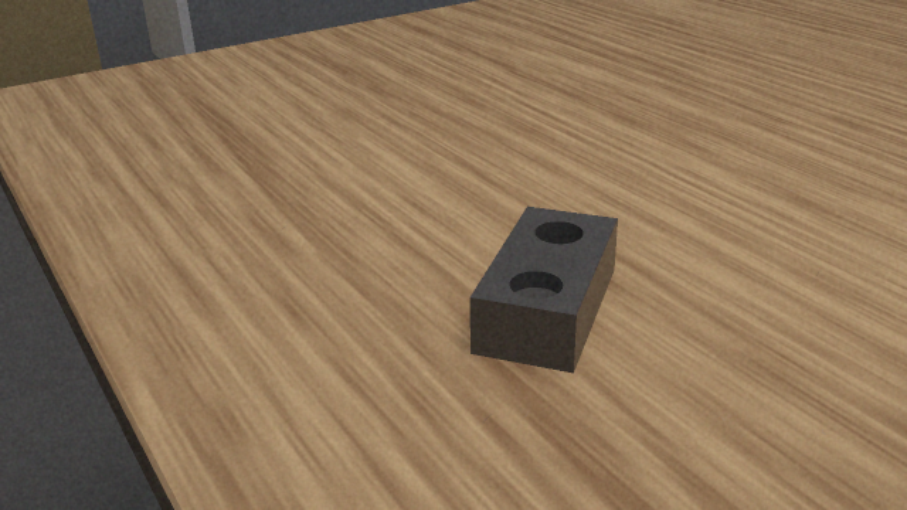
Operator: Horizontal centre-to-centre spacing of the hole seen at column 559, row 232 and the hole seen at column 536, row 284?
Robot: Around 5.2 centimetres.
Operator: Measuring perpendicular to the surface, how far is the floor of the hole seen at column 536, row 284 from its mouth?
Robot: Around 0.9 centimetres.
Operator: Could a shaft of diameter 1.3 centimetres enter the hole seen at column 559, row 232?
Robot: Yes.
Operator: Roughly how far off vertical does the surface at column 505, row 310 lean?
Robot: Around 1 deg.
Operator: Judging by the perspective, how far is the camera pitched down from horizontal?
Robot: Around 29 deg.
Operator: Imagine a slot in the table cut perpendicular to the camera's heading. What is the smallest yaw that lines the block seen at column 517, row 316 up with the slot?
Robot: Around 70 deg.
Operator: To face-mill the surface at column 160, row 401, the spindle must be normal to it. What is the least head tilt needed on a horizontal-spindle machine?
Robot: Around 90 deg.
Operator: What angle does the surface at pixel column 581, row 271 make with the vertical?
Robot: Around 90 deg.
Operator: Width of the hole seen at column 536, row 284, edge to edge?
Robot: Around 2.4 centimetres.
